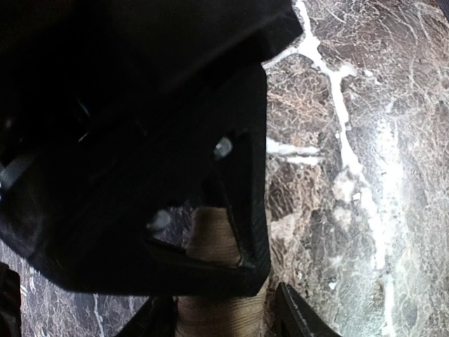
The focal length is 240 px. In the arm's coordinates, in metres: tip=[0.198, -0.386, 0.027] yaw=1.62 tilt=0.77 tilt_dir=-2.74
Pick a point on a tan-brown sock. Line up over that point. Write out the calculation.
Tan-brown sock: at (233, 317)
Where the gripper would land: (224, 295)
Gap right in the picture ≈ 0.007 m
Gap up in the picture ≈ -0.007 m
Picture right, in the arm's axes = (cos(yaw), sin(yaw)) = (cos(1.62), sin(1.62)) = (-0.049, 0.999)
Picture up, in the arm's axes = (-sin(yaw), cos(yaw)) = (-0.999, -0.049)
Move = gap right * picture right + gap up * picture up = 0.007 * (-0.049, 0.999) + (-0.007) * (-0.999, -0.049) = (0.007, 0.007) m
Goal = tip + move = (0.198, -0.386) + (0.007, 0.007) = (0.205, -0.379) m
Distance to move = sqrt(0.007^2 + 0.007^2) = 0.010 m
Lined up before moving (within 0.02 m)? 0.010 < 0.02, so yes
